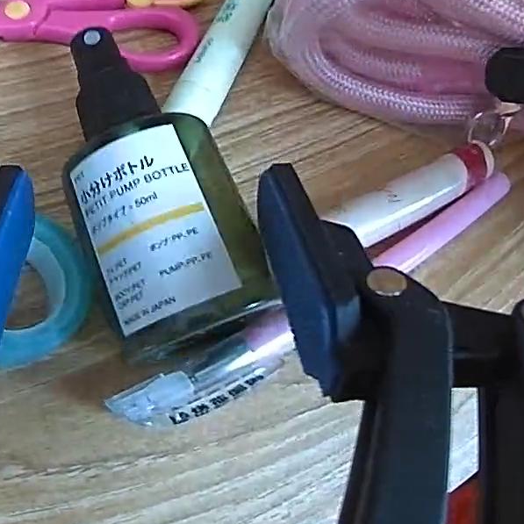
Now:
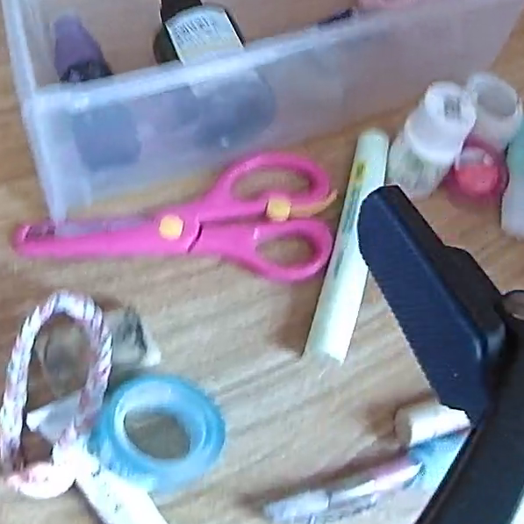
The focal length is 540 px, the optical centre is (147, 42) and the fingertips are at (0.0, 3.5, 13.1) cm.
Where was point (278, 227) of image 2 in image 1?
[137, 14]
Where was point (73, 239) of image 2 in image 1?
out of view
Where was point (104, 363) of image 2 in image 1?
out of view
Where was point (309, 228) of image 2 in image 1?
[173, 17]
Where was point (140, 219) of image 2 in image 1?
out of view
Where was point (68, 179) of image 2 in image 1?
out of view
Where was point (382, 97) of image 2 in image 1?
out of view
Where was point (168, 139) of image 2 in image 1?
out of view
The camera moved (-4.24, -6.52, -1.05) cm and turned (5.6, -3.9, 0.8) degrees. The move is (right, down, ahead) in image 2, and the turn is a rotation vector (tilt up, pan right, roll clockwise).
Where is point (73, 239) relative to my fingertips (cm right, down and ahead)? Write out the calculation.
In image 1: out of view, so can't triangulate
Estimated depth: about 20.0 cm
Right of the camera: about -2.9 cm
Down from the camera: about 7.7 cm
From the fingertips = (right, down, depth) - fingertips = (-2.9, 7.7, 20.0) - (0.0, 3.5, 13.1) = (-2.9, 4.2, 6.9) cm
Would closing now pinch that exact spot? no
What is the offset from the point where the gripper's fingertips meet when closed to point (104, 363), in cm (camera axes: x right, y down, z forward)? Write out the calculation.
In image 1: out of view, so can't triangulate
Estimated depth: about 15.5 cm
Right of the camera: about -1.4 cm
Down from the camera: about 10.6 cm
From the fingertips = (right, down, depth) - fingertips = (-1.4, 10.6, 15.5) - (0.0, 3.5, 13.1) = (-1.4, 7.1, 2.4) cm
Would closing now pinch that exact spot? no
